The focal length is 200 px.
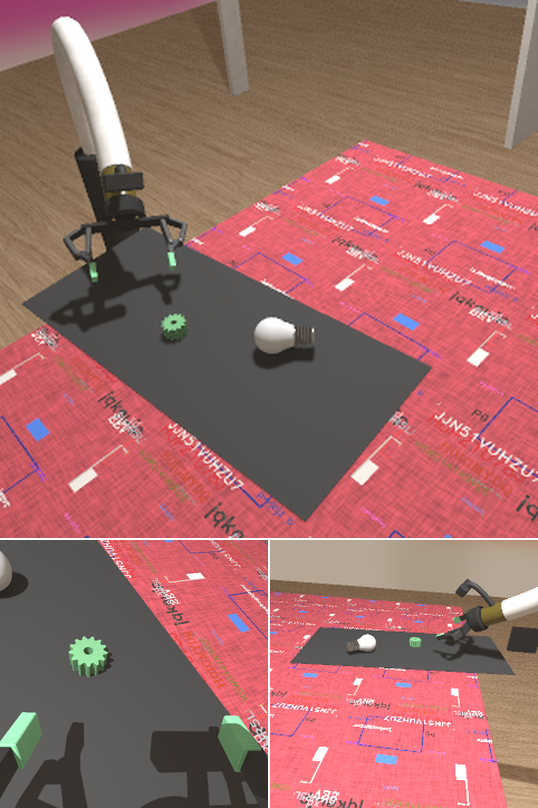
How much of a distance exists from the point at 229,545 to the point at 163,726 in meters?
0.41

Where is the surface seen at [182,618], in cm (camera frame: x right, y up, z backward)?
(6.3, 7.2, -26.1)

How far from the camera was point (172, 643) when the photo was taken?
0.23 meters

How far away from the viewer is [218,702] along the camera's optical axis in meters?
0.20

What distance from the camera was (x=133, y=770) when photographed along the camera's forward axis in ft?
0.51

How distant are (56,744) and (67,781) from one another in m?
0.03

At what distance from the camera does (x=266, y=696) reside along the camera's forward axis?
0.22 m

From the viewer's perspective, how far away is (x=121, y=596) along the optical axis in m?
0.26

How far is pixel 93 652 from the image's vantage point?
0.18m

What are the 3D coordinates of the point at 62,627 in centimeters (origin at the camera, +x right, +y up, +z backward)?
(-7.6, 5.0, -21.5)

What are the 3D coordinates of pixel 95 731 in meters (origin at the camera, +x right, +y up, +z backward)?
(-0.032, -0.047, -0.166)

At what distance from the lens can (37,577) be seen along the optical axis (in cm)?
24.7

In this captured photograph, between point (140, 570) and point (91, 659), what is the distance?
0.19 m

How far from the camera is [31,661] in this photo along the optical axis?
0.19 metres

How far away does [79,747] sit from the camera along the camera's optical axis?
0.515 ft
